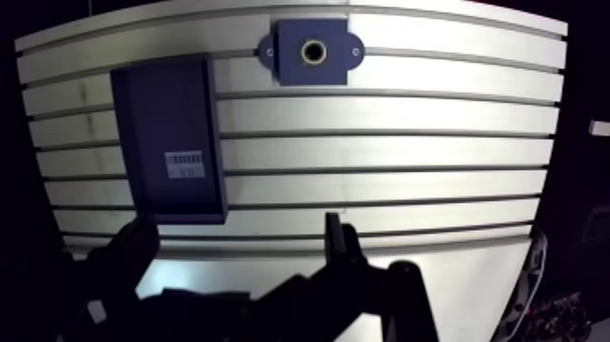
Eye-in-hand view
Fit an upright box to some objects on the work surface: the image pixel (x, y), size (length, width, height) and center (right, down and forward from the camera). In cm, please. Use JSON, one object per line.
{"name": "blue block with hole", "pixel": [299, 52], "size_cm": [11.5, 7.2, 2.7], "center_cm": [0.8, -13.3, 37.2]}

